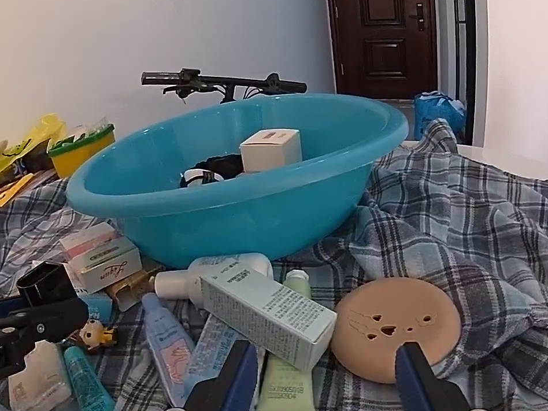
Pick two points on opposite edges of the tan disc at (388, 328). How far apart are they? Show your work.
Real size ≈ 8.0 cm
Edges: (332, 353), (452, 301)
Size in pixels = √((452 - 332)² + (353 - 301)²) = 131 px
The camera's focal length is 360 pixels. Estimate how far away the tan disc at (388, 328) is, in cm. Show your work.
Depth = focal length · real size / size in pixels = 360 · 8.0 / 131 = 22.0 cm
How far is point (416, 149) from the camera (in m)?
0.487
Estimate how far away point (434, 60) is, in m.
3.452
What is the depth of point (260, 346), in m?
0.201
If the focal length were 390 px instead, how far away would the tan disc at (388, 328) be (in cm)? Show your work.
Depth = focal length · real size / size in pixels = 390 · 8.0 / 131 = 23.8 cm
